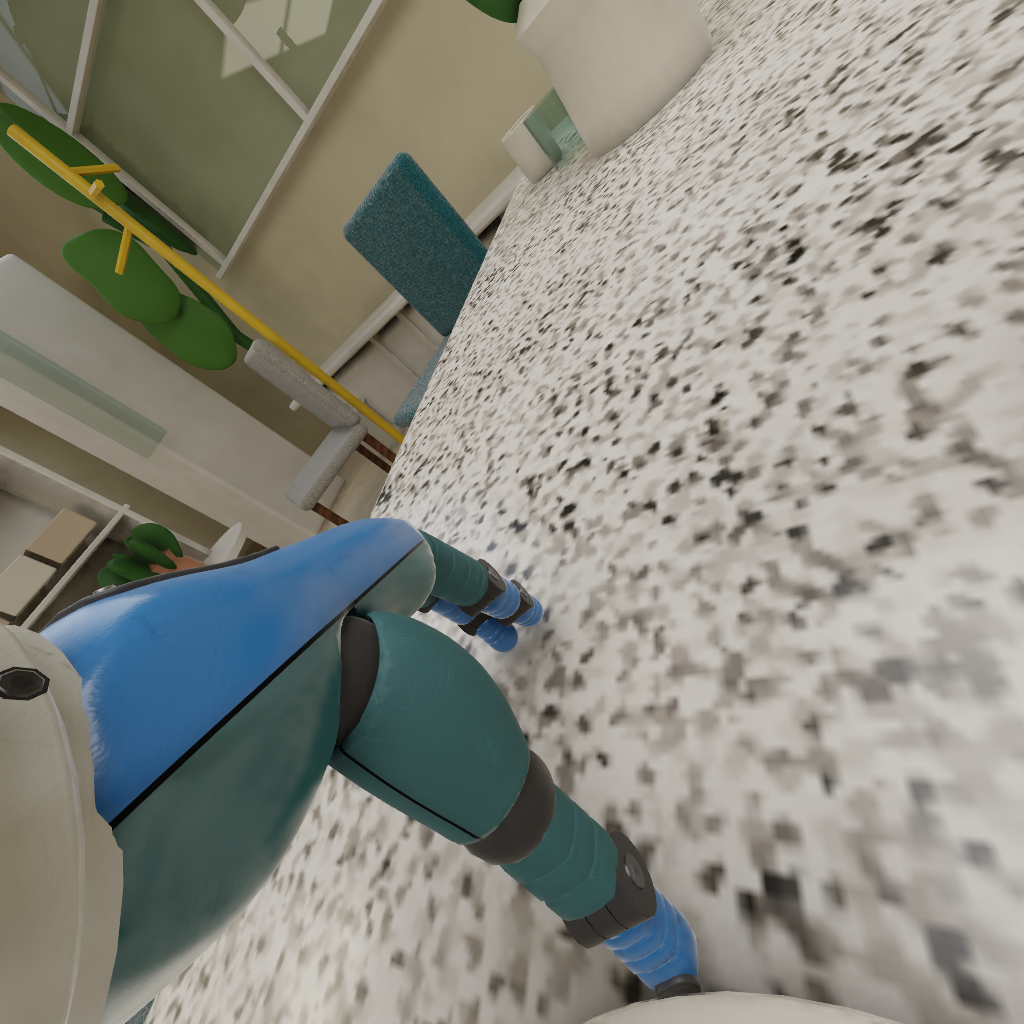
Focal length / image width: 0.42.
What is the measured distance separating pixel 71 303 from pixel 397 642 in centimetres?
365.9

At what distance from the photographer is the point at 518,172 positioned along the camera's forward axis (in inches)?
75.84

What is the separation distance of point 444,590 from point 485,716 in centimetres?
6.8

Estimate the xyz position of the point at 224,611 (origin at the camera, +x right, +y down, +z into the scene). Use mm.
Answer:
(-40, 14, 64)

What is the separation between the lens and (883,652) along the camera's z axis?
12.6 centimetres

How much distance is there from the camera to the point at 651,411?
252mm

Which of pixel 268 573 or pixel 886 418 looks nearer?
pixel 268 573

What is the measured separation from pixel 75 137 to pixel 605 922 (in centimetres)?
370.4

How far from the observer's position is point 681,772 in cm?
14.3

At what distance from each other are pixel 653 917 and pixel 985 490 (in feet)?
0.468

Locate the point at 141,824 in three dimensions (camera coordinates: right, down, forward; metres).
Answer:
(-0.036, 0.031, 0.046)

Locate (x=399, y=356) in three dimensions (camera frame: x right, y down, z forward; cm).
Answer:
(-66.1, -91.3, 273.5)

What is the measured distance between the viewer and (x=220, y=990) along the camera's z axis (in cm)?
22.9

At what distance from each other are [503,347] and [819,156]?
27.8 centimetres

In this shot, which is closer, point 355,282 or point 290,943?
point 290,943

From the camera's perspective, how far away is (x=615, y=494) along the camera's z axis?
0.770ft

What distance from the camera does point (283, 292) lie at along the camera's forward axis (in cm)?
294.1

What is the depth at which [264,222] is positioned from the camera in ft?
8.565

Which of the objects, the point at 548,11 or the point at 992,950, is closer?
the point at 992,950

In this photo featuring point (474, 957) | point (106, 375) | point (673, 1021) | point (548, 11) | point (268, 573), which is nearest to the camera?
point (268, 573)

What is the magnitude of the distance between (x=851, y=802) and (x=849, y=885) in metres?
0.017

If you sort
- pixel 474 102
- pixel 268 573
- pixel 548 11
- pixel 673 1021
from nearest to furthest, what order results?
pixel 268 573 < pixel 673 1021 < pixel 548 11 < pixel 474 102

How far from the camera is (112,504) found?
6.201 feet
